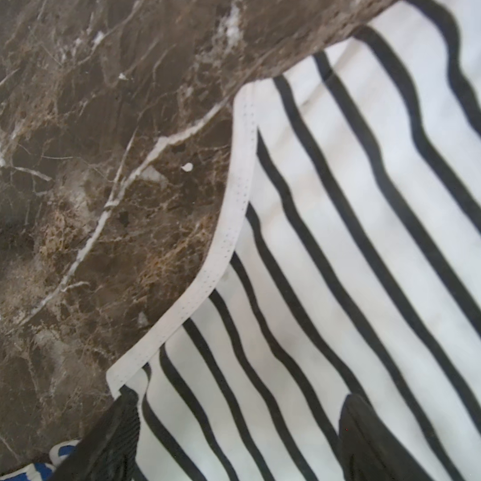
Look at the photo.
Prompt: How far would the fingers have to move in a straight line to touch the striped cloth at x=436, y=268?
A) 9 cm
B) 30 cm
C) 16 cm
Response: A)

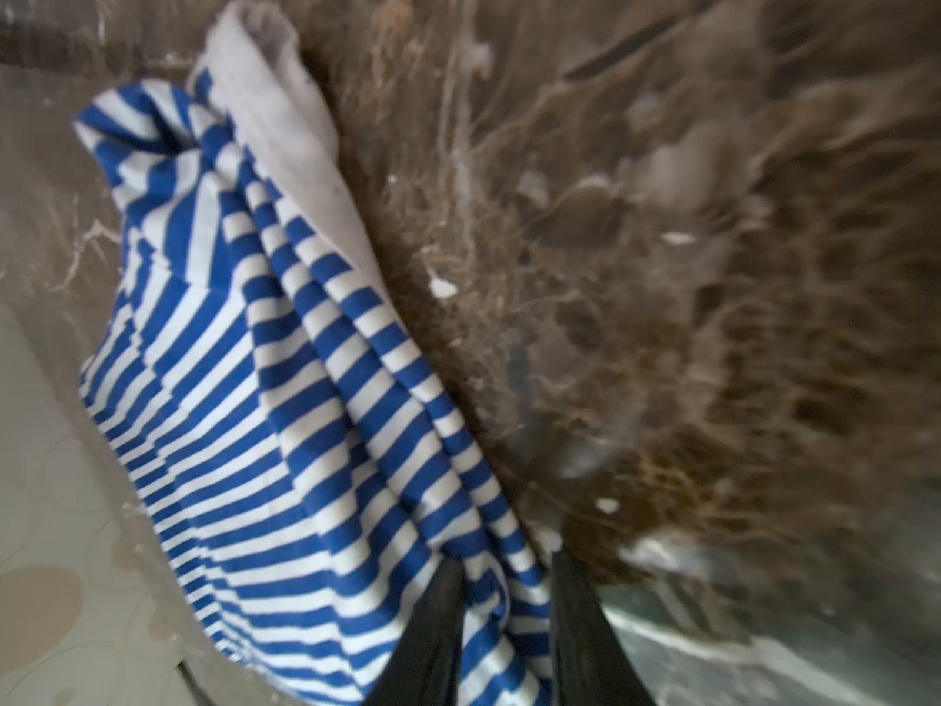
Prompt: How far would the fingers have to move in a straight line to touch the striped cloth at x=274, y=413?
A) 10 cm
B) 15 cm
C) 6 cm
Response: C)

